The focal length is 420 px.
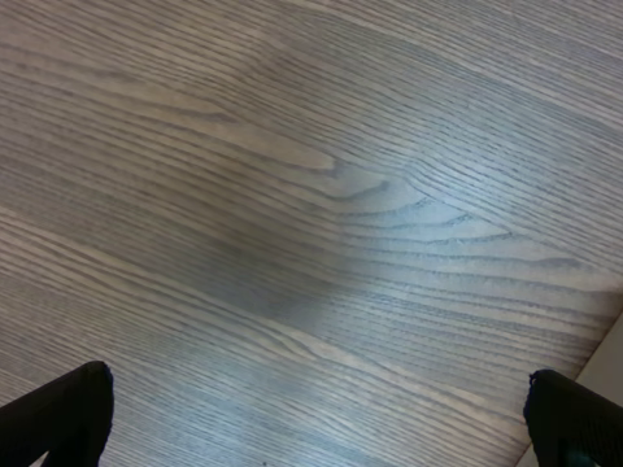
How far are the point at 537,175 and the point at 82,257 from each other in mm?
326

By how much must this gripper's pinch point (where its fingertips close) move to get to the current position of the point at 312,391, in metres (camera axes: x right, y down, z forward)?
(-0.001, 0.082, 0.214)

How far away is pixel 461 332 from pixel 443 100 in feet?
0.537

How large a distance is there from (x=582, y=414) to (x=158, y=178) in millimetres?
280

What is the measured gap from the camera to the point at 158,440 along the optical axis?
31.8cm

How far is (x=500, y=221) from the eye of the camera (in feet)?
0.950

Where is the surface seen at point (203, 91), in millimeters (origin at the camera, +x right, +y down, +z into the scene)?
(-73, -97, 288)

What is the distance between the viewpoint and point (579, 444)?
0.248ft

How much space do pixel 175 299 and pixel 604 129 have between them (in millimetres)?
321

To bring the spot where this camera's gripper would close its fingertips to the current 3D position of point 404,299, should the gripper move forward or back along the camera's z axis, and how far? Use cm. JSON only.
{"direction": "forward", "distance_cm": 20.4}

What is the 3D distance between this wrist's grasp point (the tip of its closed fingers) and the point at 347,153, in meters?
0.214

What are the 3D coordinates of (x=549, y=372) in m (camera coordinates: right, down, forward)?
(0.051, 0.030, 0.088)

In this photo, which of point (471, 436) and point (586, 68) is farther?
point (471, 436)

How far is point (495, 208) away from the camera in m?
0.289

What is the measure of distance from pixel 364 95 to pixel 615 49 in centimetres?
17.1

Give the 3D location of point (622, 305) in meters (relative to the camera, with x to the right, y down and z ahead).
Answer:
(0.223, 0.052, 0.292)

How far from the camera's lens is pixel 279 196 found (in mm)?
294

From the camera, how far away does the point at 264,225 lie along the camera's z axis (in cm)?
29.7

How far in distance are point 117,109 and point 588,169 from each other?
0.327 m

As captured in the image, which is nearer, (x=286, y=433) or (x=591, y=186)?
(x=591, y=186)

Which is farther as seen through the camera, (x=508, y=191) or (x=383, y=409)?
(x=383, y=409)

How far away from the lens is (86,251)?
0.304 meters

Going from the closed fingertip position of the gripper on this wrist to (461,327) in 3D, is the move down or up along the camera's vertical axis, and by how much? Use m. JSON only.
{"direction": "down", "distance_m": 0.034}

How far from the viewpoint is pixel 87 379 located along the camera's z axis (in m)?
0.086

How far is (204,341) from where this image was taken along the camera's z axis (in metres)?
0.308
